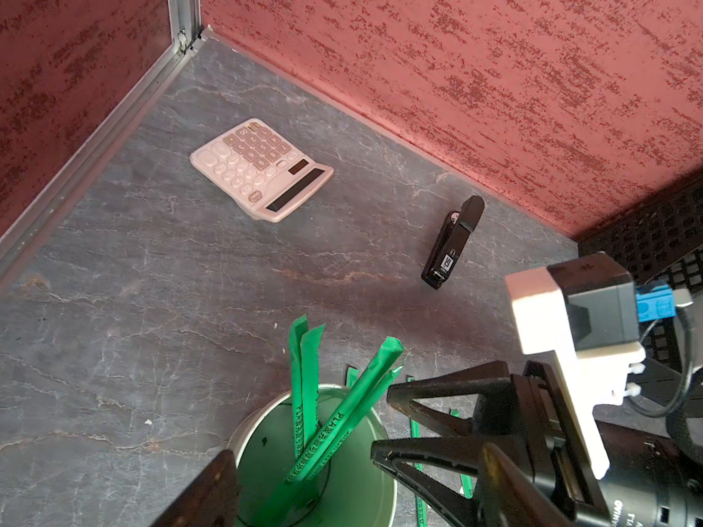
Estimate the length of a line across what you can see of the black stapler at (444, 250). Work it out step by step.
Actual size ~ 15.0 cm
Opposite edges: (427, 283), (475, 195)
Apparent size = sqrt((475 - 427)**2 + (283 - 195)**2) = 100 px
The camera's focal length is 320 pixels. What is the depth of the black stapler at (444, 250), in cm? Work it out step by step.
Distance = focal length * actual size / apparent size = 320 * 15.0 / 100 = 48.0 cm
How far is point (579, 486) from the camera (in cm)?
14.7
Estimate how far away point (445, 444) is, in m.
0.168
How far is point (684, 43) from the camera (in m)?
0.394
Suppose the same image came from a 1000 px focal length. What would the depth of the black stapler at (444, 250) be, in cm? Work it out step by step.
Distance = focal length * actual size / apparent size = 1000 * 15.0 / 100 = 150.0 cm
